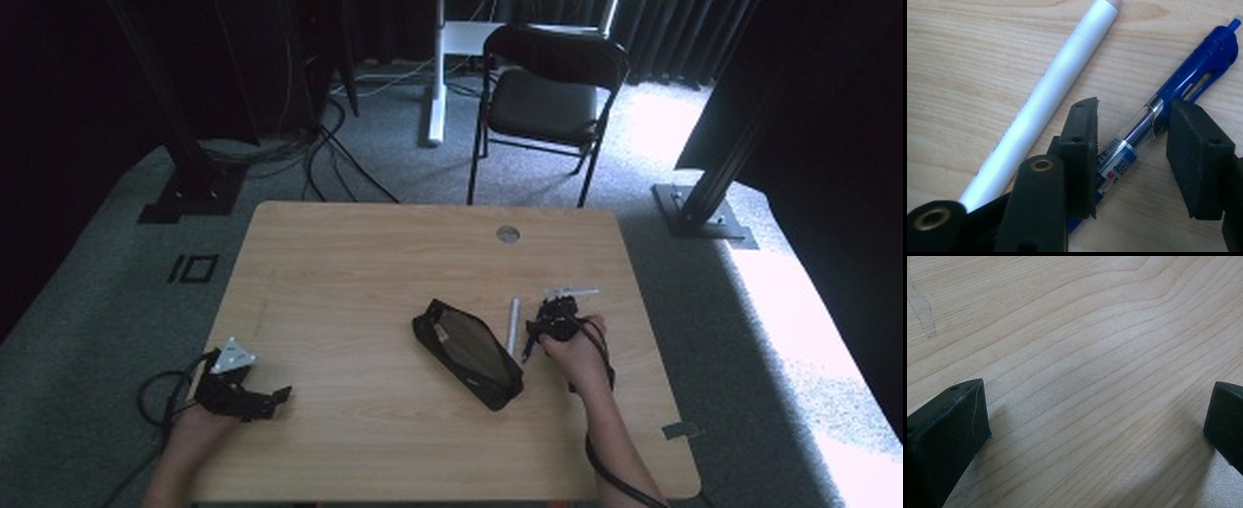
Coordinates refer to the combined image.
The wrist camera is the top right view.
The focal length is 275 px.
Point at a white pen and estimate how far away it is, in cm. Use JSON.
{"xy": [1055, 86], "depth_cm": 11.6}
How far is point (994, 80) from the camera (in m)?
0.131
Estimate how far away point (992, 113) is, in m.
0.125
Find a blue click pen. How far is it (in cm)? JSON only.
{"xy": [1192, 76], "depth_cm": 9.4}
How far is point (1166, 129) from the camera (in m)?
0.097
